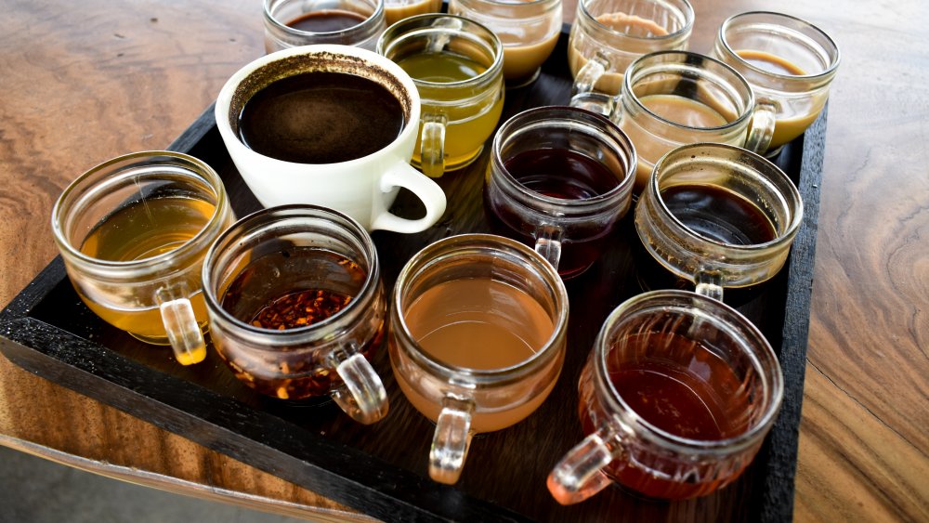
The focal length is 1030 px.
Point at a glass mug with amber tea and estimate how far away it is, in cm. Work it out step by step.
Location: (475, 338)
Edges: (449, 483), (495, 236)
Apparent span = √((495 − 449)² + (483 − 236)²) = 251 px
Real span ≈ 8.9 cm
Distance = focal length × real span ÷ apparent span = 1030 × 8.9 ÷ 251 = 36.5 cm
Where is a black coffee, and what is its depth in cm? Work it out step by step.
Location: (320, 118)
Edges: (239, 124), (402, 114)
Apparent span = √((402 − 239)² + (124 − 114)²) = 163 px
Real span ≈ 6.7 cm
Distance = focal length × real span ÷ apparent span = 1030 × 6.7 ÷ 163 = 42.3 cm
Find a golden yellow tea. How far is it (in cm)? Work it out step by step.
Location: (145, 243)
Edges: (134, 334), (156, 199)
Apparent span = √((156 − 134)² + (334 − 199)²) = 137 px
Real span ≈ 5.4 cm
Distance = focal length × real span ÷ apparent span = 1030 × 5.4 ÷ 137 = 40.6 cm
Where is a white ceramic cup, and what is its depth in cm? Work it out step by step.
Location: (336, 178)
Edges: (228, 80), (442, 212)
Apparent span = √((442 − 228)² + (212 − 80)²) = 251 px
Real span ≈ 9.6 cm
Distance = focal length × real span ÷ apparent span = 1030 × 9.6 ÷ 251 = 39.4 cm
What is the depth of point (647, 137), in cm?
43.0
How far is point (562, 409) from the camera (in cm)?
38.5
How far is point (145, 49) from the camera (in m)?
0.558
